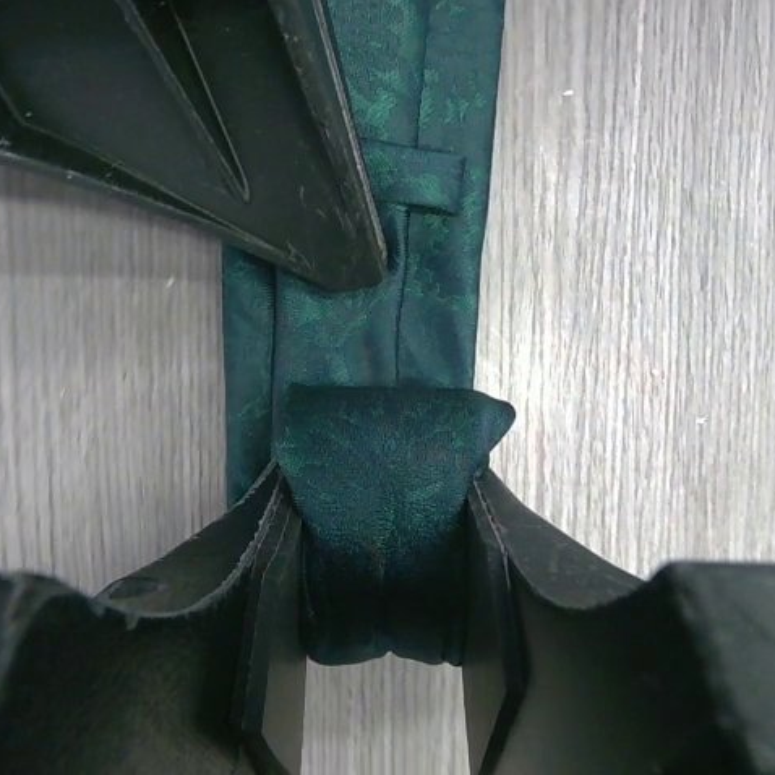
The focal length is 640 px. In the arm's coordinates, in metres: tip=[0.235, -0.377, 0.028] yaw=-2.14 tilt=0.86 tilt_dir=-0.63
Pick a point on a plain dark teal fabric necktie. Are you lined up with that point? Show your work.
Plain dark teal fabric necktie: pixel (326, 394)
Where the gripper would land if lowered straight down: (384, 467)
Gap right in the image ≈ -0.012 m
Gap up in the image ≈ 0.017 m
Image right, in the arm's axes = (cos(yaw), sin(yaw)) = (cos(-2.14), sin(-2.14)) = (-0.539, -0.842)
Image up, in the arm's axes = (-sin(yaw), cos(yaw)) = (0.842, -0.539)
Move = gap right * image right + gap up * image up = -0.012 * (-0.539, -0.842) + 0.017 * (0.842, -0.539) = (0.021, 0.001) m
New position = tip + move = (0.235, -0.377) + (0.021, 0.001) = (0.256, -0.376) m
Length of the move = sqrt(0.021^2 + 0.001^2) = 0.021 m
Lined up (within 0.02 m)? 0.021 >= 0.02, so no
